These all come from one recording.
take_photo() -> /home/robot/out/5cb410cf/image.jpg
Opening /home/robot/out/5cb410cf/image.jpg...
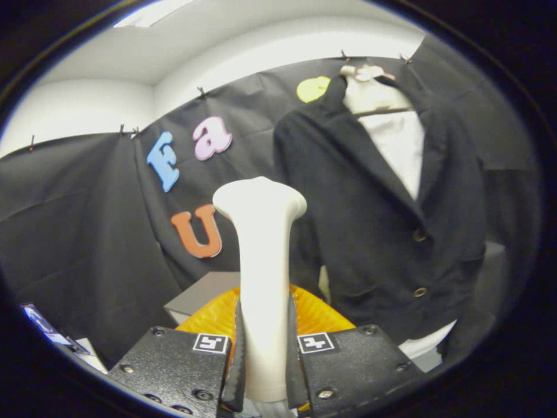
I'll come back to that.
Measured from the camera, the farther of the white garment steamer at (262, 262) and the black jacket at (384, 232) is the black jacket.
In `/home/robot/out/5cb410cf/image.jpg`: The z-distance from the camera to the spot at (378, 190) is 25.1 cm.
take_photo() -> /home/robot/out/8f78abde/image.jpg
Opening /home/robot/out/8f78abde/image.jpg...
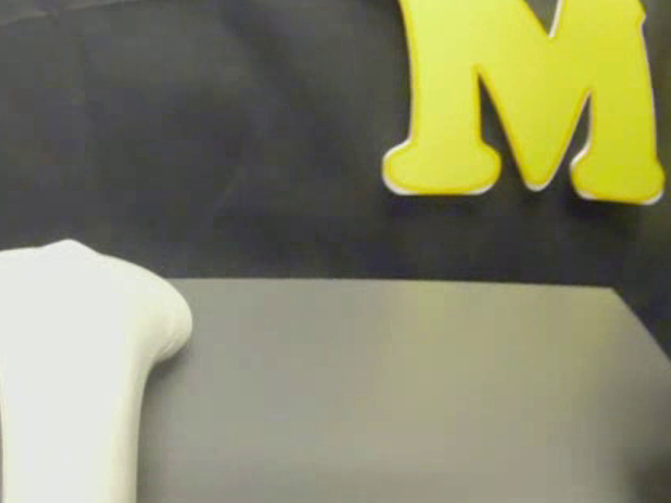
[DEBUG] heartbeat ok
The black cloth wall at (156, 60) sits 38.1 cm from the camera.
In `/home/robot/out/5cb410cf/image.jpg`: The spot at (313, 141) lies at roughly 28.7 cm from the camera.
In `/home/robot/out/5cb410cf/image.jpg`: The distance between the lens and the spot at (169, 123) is 78.3 cm.
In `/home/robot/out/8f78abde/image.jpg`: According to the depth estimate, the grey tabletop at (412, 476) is 15.0 cm from the camera.
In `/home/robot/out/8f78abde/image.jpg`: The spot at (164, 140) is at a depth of 41.2 cm.
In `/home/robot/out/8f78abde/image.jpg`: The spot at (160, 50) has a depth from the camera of 37.8 cm.
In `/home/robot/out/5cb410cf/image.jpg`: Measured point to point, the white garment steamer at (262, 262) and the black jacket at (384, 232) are 22.5 cm apart.
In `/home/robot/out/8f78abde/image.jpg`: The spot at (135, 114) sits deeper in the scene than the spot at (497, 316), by 15.6 cm.
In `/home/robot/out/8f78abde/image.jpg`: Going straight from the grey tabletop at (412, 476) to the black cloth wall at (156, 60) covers 38.0 cm.
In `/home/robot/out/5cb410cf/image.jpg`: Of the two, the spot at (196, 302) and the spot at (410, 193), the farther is the spot at (196, 302).
